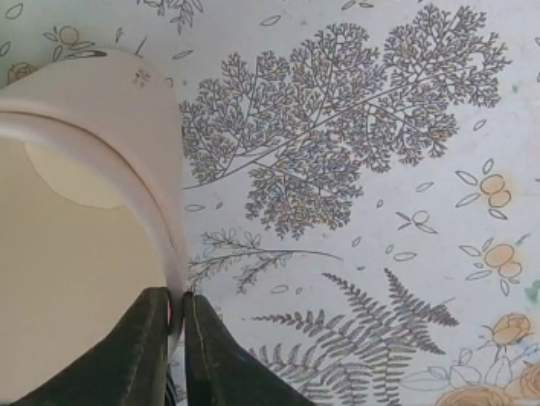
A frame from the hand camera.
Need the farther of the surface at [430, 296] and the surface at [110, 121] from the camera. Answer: The surface at [430, 296]
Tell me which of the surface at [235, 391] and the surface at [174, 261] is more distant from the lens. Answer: The surface at [174, 261]
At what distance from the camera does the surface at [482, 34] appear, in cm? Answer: 24.1 centimetres
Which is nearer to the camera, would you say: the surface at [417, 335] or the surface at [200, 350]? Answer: The surface at [200, 350]
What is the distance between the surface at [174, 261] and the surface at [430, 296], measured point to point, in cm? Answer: 19.0 centimetres
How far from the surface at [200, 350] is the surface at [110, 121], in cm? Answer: 7.2 centimetres
